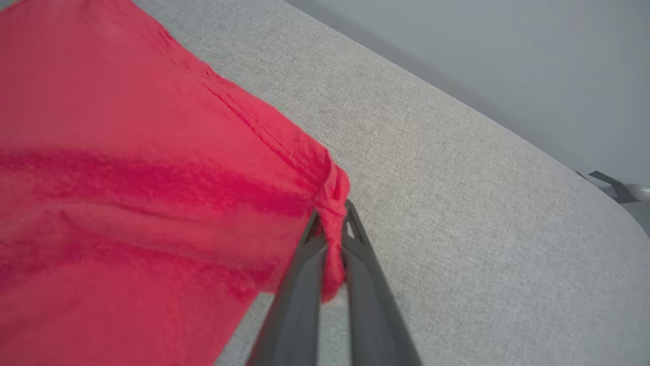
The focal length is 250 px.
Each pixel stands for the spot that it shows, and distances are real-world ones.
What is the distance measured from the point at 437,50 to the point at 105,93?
1.398ft

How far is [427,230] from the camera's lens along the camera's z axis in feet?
0.643

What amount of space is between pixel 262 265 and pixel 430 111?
0.642 feet

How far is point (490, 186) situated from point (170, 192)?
0.826 ft

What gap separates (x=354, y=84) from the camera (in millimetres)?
221

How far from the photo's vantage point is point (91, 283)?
0.139 meters

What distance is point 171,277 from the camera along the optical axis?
0.489 feet

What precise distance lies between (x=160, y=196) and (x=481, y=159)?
0.257 meters

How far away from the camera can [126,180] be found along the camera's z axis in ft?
0.496

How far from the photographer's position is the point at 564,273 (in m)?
0.212

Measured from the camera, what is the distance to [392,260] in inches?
7.31

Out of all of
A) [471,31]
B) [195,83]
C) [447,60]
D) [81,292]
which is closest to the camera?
[81,292]

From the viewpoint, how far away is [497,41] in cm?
33.1

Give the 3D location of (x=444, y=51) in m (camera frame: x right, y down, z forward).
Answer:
(0.189, -0.204, 0.387)

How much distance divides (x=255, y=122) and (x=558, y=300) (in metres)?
0.291

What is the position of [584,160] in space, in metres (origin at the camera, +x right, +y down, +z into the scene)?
(0.458, -0.036, 0.418)

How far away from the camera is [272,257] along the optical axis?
156 mm

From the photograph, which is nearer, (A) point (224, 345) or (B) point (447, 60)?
(A) point (224, 345)

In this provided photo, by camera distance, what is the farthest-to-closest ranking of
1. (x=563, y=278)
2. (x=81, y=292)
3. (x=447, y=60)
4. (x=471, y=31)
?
(x=447, y=60) → (x=471, y=31) → (x=563, y=278) → (x=81, y=292)

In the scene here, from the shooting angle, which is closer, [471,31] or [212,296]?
[212,296]

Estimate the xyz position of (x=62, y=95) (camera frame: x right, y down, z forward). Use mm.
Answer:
(-174, -57, 158)

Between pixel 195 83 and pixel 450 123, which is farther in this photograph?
pixel 450 123

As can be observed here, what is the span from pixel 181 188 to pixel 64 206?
0.216 ft
